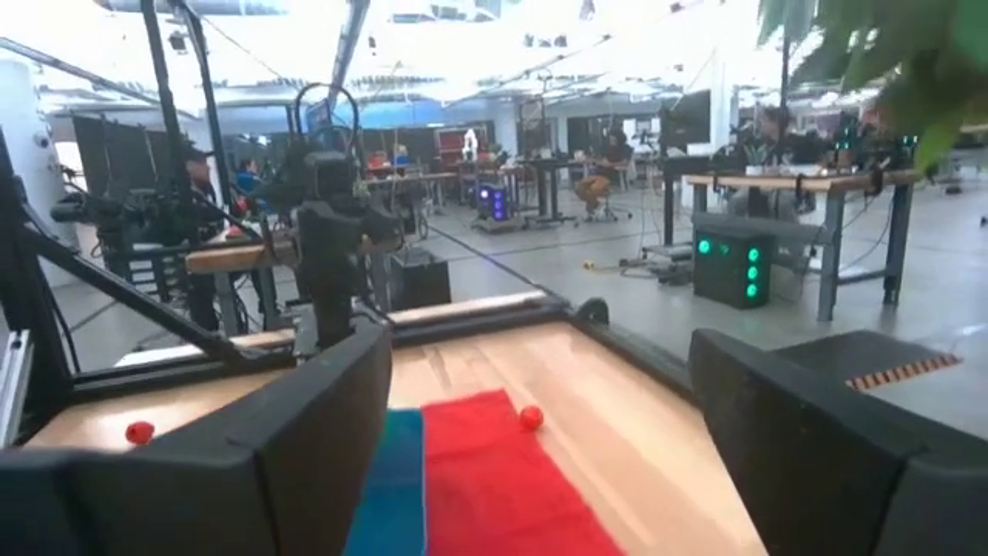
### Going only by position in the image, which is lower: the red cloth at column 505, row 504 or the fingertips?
the red cloth at column 505, row 504

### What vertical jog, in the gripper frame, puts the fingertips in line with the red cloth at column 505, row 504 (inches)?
10.3 inches down

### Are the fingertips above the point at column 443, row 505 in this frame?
yes

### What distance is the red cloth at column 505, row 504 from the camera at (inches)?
16.1 inches

